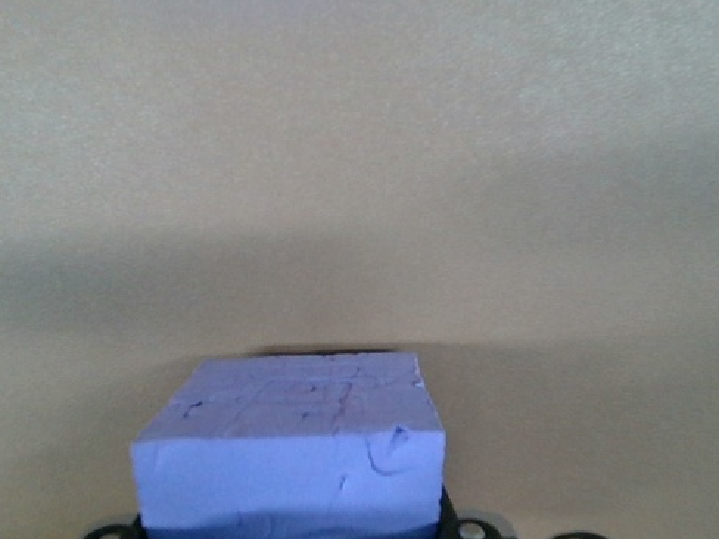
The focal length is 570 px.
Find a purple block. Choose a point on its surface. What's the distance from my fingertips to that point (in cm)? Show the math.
Where the fingertips would meet: pixel (306, 475), depth ≈ 16.4 cm
Purple block: pixel (289, 470), depth ≈ 10.9 cm
Forward = object depth − fingertip depth = 10.9 − 16.4 = -5.5 cm
Right of the fingertips ≈ 0.0 cm
Down from the fingertips ≈ -2.1 cm
Total distance = √(forward² + right² + down²) = √((-5.5)² + 0.0² + (-2.1)²) = 5.9 cm
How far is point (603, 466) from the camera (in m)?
0.185
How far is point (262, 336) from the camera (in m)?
0.181
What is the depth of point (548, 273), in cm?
17.3
